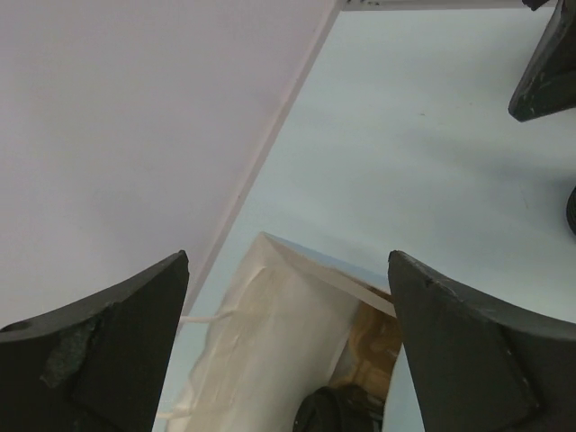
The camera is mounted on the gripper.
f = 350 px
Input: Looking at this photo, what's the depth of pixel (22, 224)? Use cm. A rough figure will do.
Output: 42 cm
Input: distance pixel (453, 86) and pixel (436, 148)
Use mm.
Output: 93 mm
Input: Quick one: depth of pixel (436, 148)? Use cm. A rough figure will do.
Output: 47 cm
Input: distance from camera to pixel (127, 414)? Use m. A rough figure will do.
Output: 0.10 m
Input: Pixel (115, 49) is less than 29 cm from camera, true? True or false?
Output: false
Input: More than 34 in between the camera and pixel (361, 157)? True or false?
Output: false
